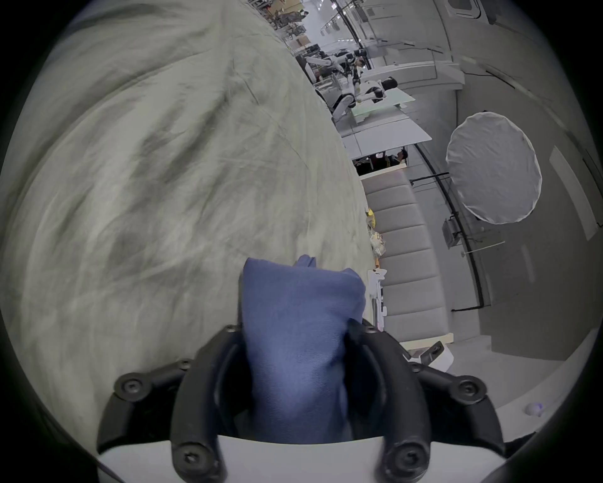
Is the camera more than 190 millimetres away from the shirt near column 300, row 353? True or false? False
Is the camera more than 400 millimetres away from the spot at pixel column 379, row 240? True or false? True
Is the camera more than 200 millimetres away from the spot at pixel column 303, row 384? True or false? False
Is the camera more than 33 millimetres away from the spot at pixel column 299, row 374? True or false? True
